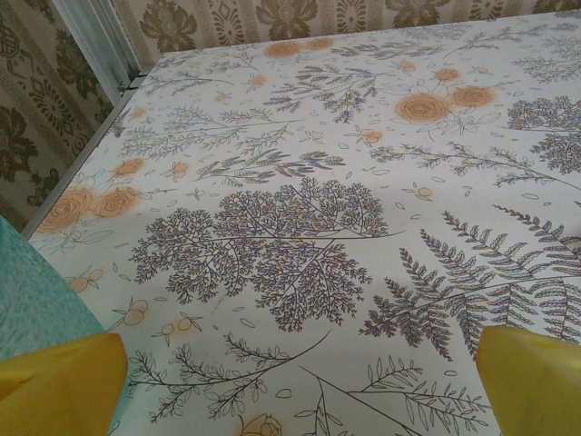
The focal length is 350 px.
What's the camera depth reading for the pale teal cup @ (36, 300), in meters?
0.112 meters
Can you tell how far the spot at pixel (354, 398) is from the camera, in meters?
0.148 meters
What depth does the camera see the spot at pixel (331, 223) at, in meters?
0.212 meters
Looking at this photo, would you say the spot at pixel (398, 213) is nearer to the camera than the spot at pixel (537, 369)? True or false?
False
Say whether the spot at pixel (539, 196) sits closer to the lens than the spot at pixel (402, 350) does. True or false?
False
What's the distance to the spot at pixel (541, 191) from the camera position, in meters?
0.207 meters
I'd like to know the distance between the pale teal cup @ (36, 300) and the spot at pixel (331, 223). Give it in meters.
0.147 meters
